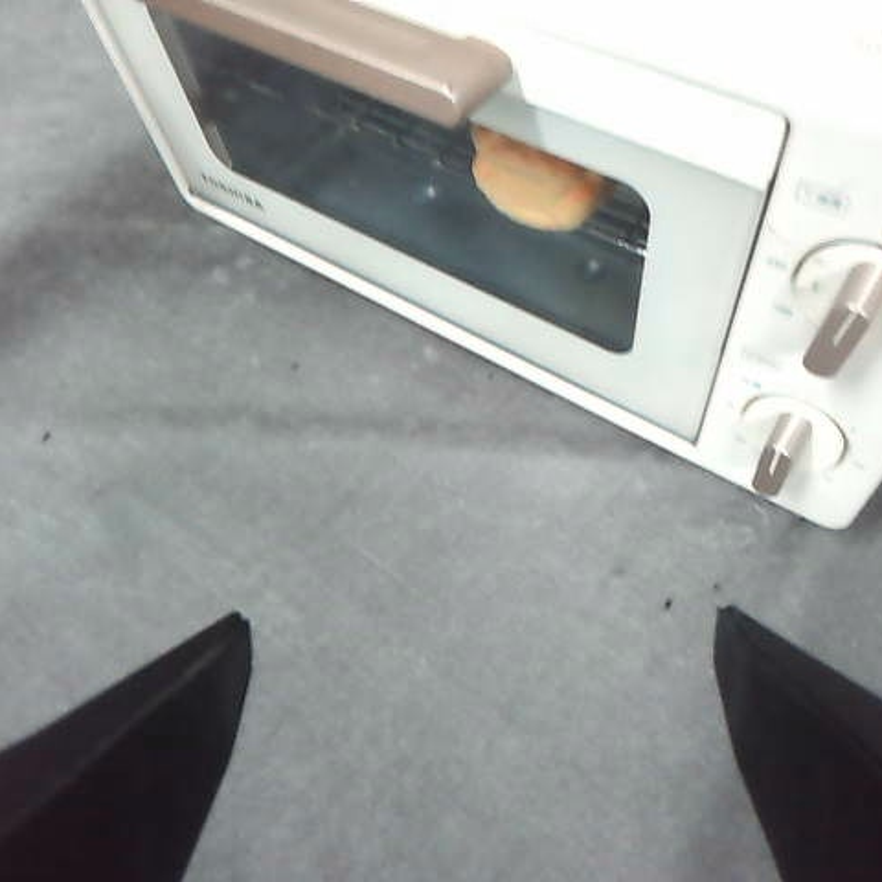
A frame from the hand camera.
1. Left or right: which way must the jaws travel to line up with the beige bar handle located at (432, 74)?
Left.
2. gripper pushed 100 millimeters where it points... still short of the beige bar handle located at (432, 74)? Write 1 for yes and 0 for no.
1
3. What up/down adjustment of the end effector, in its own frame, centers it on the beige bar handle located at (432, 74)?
83 millimeters up.
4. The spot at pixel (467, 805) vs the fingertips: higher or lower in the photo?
Lower.
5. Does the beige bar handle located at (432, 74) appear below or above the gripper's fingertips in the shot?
Above.
